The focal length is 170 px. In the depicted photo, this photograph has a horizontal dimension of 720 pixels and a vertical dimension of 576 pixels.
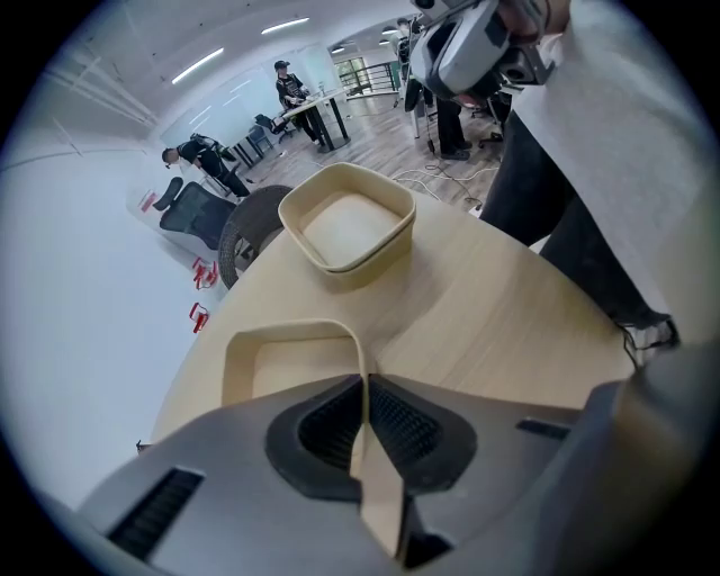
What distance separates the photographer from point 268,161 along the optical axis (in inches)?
113.16

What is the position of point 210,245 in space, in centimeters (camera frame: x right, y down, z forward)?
(-116.9, -32.8, 103.4)

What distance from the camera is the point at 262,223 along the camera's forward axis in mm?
708

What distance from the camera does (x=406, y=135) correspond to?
1737mm

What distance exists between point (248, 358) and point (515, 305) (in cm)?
28.3

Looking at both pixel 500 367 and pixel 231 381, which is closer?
pixel 500 367

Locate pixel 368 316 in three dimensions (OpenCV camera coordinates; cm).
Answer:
(0.6, 2.9, 16.9)

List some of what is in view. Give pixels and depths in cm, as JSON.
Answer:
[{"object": "bench", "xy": [494, 325], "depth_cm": 13.0}, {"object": "held container", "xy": [288, 358], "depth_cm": 15.8}]

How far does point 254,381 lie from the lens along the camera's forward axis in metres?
0.16

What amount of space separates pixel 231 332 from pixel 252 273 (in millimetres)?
100

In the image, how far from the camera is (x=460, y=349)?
0.13m

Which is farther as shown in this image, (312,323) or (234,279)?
(234,279)

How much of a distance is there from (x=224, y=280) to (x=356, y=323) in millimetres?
783

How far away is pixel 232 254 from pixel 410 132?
2546mm

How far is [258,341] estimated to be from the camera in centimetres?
16.5

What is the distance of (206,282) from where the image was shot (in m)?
0.81

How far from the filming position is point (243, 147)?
2875 mm

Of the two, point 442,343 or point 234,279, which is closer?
point 442,343
